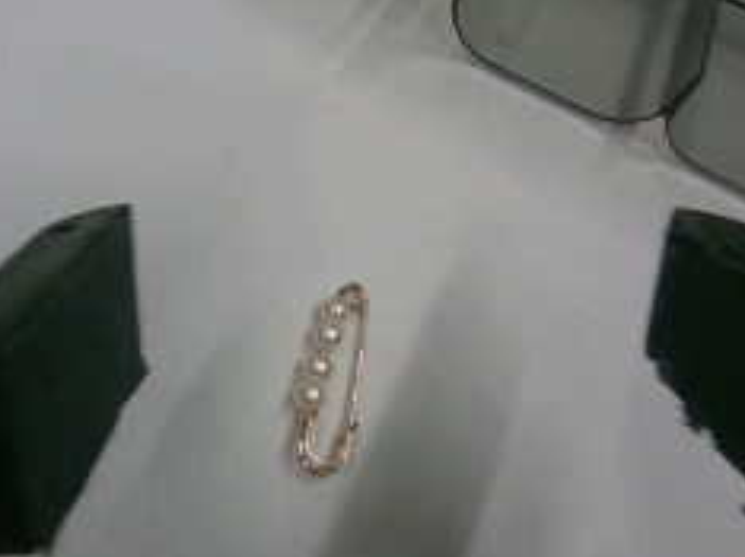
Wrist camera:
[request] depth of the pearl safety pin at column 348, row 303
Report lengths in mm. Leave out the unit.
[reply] 141
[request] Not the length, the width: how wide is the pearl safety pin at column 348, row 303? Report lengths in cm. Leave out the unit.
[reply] 1.2
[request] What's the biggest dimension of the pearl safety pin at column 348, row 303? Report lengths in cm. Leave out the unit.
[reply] 3.5
